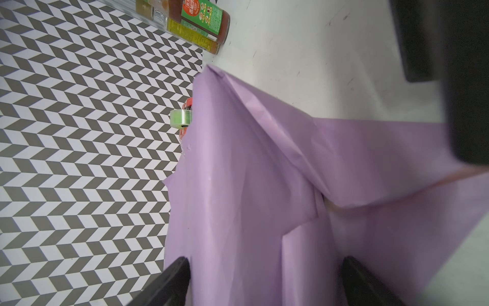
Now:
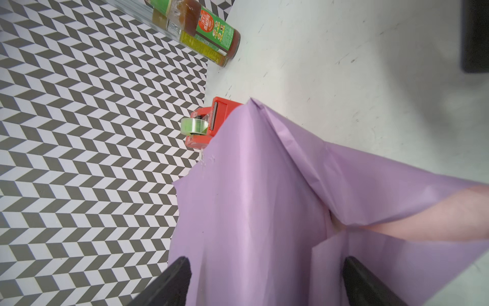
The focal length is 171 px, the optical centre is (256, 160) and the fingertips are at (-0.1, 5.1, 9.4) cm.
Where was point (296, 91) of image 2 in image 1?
[285, 66]
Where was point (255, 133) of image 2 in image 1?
[213, 105]
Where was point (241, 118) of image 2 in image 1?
[198, 90]
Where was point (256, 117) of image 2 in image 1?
[215, 87]
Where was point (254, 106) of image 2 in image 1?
[211, 74]
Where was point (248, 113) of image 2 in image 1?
[205, 83]
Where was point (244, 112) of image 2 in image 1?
[201, 82]
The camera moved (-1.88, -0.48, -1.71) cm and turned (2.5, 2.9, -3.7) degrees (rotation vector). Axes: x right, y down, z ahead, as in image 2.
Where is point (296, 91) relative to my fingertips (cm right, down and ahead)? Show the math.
Same point in image 1: (285, 66)
Lens distortion: small
Corrected for the turn = (285, 66) rotated by (-2.5, -2.9, 3.7) degrees = (281, 78)
Parallax in x = 281 - 296 = -15 px
Pixels from centre = 281 - 256 = 25 px
Depth = (focal length × move right - pixels from centre × move ahead) / parallax = (171 × (-1.88) - 25 × (-1.71)) / (-15) = (-321.48 - (-42.75)) / (-15) = -278.73 / (-15) = 18.6 cm
Right of the camera ≈ 4.3 cm
Down from the camera ≈ -7.0 cm
Offset = (right, down, depth) - fingertips = (4.3, -7.0, 18.6) - (-0.1, 5.1, 9.4) = (4.4, -12.1, 9.2) cm
If I closed now, would that point be between the fingertips? no
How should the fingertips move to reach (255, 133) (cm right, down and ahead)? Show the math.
Same point in image 1: (213, 105)
Lens distortion: small
Corrected for the turn = (213, 105) rotated by (-2.5, -2.9, 3.7) degrees = (208, 110)
Parallax in x = 208 - 255 = -47 px
Pixels from centre = 208 - 256 = -48 px
Depth = (focal length × move right - pixels from centre × move ahead) / parallax = (171 × (-1.88) - (-48) × (-1.71)) / (-47) = (-321.48 - 82.08) / (-47) = -403.56 / (-47) = 8.6 cm
Right of the camera = (x - centre x) × depth / focal length = (255 - 256) × 8.6 / 171 = -0.1 cm
Down from the camera = (y - centre y) × depth / focal length = (133 - 160) × 8.6 / 171 = -1.4 cm
Offset = (right, down, depth) - fingertips = (-0.1, -1.4, 8.6) - (-0.1, 5.1, 9.4) = (0.0, -6.5, -0.8) cm
If I closed now, would that point be between the fingertips? no
